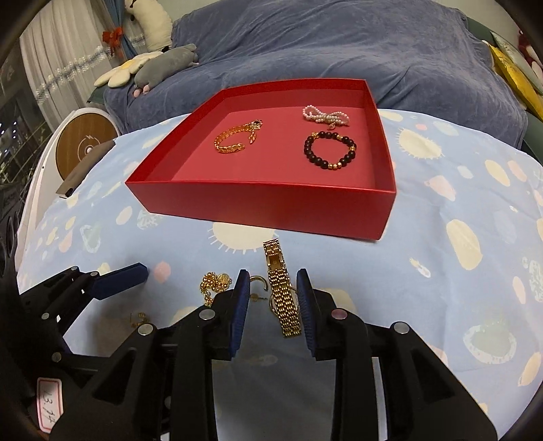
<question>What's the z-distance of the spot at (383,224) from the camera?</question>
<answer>0.12 m</answer>
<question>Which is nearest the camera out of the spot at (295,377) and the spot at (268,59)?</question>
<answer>the spot at (295,377)</answer>
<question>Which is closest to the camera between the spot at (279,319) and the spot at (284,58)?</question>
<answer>the spot at (279,319)</answer>
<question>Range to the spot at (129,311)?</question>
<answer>0.14 m</answer>
